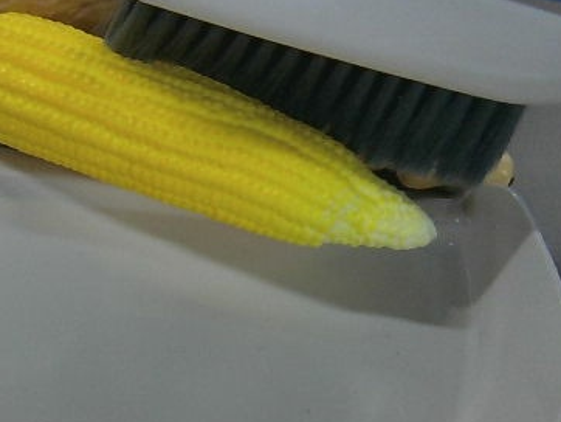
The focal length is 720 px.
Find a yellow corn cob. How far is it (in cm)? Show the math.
Pixel: (163, 132)
Edge pixels: (147, 194), (191, 73)
Size in pixels = √((191 - 147)² + (194 - 73)²) = 129 px
True size ≈ 4.3 cm
Depth = focal length × true size / size in pixels = 720 × 4.3 / 129 = 24.0 cm
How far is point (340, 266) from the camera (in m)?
0.28
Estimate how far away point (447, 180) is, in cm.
24.4
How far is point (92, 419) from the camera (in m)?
0.25
